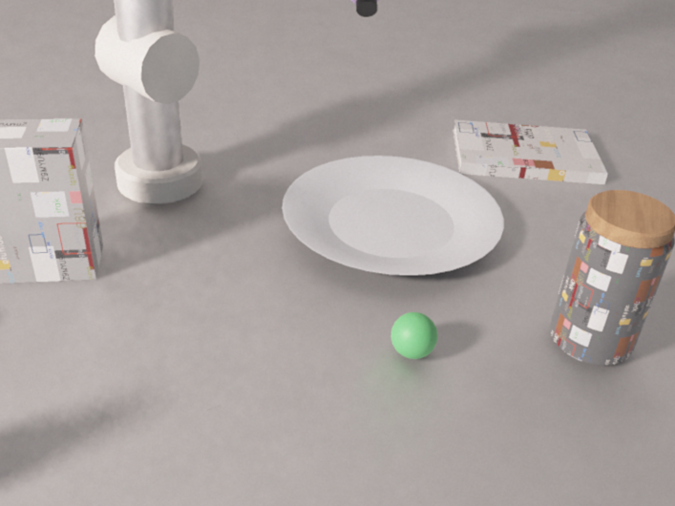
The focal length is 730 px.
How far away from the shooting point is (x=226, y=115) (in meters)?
1.081

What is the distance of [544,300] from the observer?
2.488 ft

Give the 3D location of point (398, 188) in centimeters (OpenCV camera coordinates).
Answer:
(7.7, -8.2, 92.2)

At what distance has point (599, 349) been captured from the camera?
0.665 metres

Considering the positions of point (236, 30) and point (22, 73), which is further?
point (236, 30)

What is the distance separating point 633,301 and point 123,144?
68.1 cm

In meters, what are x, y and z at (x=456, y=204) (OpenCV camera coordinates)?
(0.146, -0.059, 0.889)

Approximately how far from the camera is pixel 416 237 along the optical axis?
32.88 inches

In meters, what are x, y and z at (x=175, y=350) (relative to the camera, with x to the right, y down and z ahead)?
(-0.149, 0.090, 0.671)

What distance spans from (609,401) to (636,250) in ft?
0.462

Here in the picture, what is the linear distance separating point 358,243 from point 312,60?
56.7 cm

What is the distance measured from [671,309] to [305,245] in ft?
1.300

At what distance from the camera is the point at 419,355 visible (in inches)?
25.95

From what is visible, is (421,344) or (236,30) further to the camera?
(236,30)

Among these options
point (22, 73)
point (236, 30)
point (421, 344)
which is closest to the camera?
point (421, 344)

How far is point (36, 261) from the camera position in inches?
28.63

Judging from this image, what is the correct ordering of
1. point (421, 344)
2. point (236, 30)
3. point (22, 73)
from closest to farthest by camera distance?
point (421, 344)
point (22, 73)
point (236, 30)

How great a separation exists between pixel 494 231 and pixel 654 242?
24.2cm

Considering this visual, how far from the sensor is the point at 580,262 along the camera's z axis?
640 millimetres

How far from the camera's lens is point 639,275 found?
613 millimetres

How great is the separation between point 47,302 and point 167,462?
24.1cm

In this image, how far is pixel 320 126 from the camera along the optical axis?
1066 millimetres
